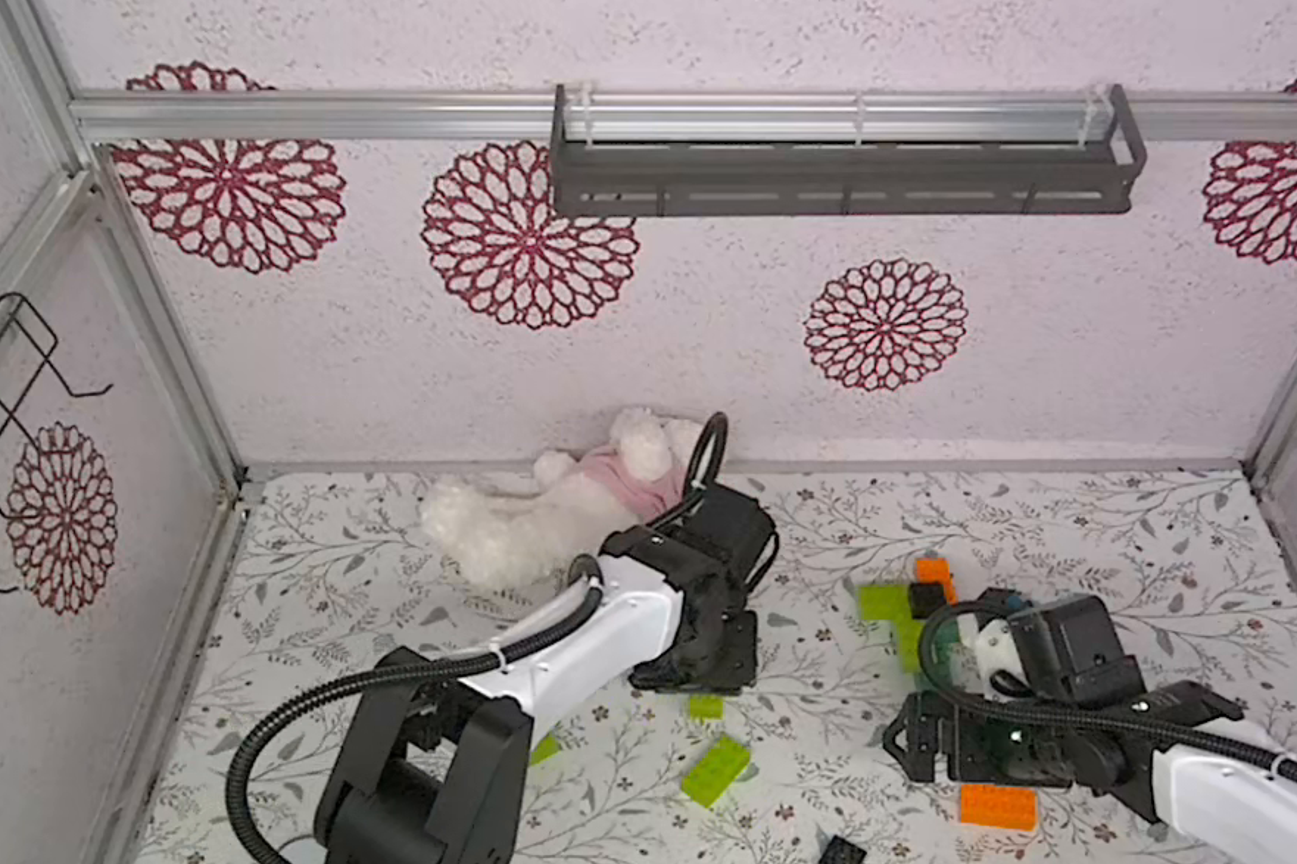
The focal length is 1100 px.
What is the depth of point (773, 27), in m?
0.90
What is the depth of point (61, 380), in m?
0.88
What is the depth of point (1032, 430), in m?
1.26
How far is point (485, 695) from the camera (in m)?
0.58
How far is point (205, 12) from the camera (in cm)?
89.3
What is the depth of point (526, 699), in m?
0.58
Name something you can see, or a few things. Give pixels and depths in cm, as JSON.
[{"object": "black lego block", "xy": [841, 861], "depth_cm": 92.2}]
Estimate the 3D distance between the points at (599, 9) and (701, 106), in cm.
11.2
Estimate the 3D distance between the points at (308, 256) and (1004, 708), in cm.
77.7
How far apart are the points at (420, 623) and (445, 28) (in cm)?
54.4
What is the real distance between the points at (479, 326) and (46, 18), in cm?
43.4
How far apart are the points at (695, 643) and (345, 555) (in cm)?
51.1
